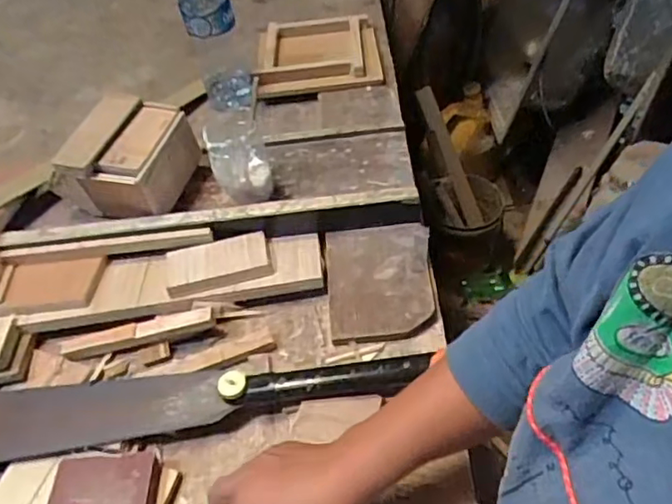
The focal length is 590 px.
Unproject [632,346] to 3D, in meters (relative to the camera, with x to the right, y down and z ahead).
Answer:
(0.115, 0.037, 0.227)

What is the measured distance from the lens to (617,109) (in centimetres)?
136.4

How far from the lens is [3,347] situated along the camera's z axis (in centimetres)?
59.8

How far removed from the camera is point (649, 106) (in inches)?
43.92

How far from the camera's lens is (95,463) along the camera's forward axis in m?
0.521

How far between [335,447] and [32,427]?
0.302m

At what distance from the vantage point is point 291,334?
61.2 cm

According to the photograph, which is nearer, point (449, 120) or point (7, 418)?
point (7, 418)

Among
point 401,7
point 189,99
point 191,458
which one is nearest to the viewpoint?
point 191,458

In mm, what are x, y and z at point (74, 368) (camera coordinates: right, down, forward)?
(-263, 116, 602)

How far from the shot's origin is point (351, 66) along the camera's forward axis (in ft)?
2.695

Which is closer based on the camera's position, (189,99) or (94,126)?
(94,126)

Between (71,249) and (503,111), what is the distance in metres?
1.033

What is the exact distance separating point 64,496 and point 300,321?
10.15 inches

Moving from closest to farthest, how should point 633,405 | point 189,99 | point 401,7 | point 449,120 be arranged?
1. point 633,405
2. point 189,99
3. point 401,7
4. point 449,120

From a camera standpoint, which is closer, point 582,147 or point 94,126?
point 94,126

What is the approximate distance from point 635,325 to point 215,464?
1.377 ft

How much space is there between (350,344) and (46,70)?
2.514 ft

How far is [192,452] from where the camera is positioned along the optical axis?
54.5 cm

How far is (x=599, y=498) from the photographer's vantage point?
241mm

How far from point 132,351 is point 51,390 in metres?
0.081

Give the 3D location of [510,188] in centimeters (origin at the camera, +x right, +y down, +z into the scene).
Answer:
(44.2, -16.2, 147.0)

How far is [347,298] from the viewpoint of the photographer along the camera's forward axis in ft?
1.999
